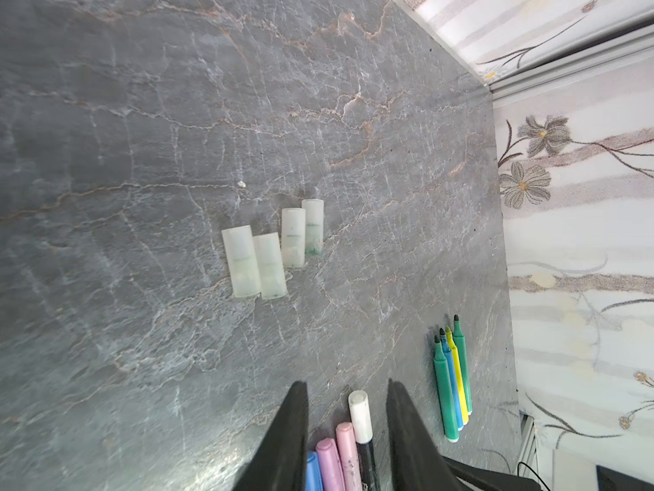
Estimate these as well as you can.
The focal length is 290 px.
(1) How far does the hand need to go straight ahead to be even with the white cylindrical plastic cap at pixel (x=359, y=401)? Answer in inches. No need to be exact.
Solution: About 3 in.
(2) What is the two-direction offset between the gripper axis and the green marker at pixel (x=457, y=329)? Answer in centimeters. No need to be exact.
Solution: 14 cm to the right, then 19 cm down.
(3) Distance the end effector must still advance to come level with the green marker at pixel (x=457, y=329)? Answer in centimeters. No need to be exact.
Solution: About 22 cm.
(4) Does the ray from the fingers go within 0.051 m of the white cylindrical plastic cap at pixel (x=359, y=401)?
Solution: Nope.
